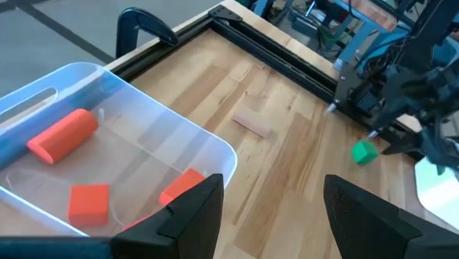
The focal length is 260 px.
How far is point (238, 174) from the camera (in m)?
0.358
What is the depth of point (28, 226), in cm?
23.2
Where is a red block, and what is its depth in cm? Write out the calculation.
Position in the image: (87, 213)
Edge pixels: (88, 185), (88, 226)
Size in the image = 226 − 185 = 41 px
Actual size ≈ 3.8 cm
Distance from the camera = focal length × actual size / size in the image = 260 × 3.8 / 41 = 24.1 cm
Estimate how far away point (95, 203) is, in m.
0.236
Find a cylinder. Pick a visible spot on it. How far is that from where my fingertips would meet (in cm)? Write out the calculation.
Where the fingertips would meet: pixel (278, 188), depth ≈ 11.0 cm
Cylinder: pixel (64, 136), depth ≈ 26.6 cm
Forward = object depth − fingertip depth = 26.6 − 11.0 = 15.6 cm
Right of the fingertips ≈ -20.6 cm
Down from the fingertips ≈ -2.5 cm
Total distance = √(forward² + right² + down²) = √(15.6² + (-20.6)² + (-2.5)²) = 26.0 cm
